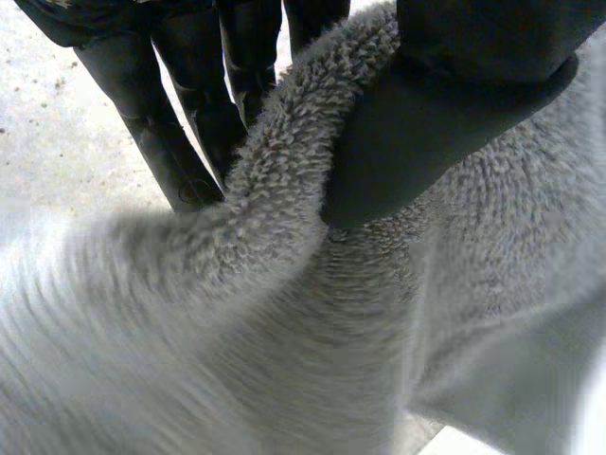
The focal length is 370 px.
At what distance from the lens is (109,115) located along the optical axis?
0.534 meters

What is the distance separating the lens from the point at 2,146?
49.9cm

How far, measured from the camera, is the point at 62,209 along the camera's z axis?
513 millimetres

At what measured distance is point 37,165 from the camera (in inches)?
20.11

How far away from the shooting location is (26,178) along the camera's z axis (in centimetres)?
50.4

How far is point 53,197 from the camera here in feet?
1.680
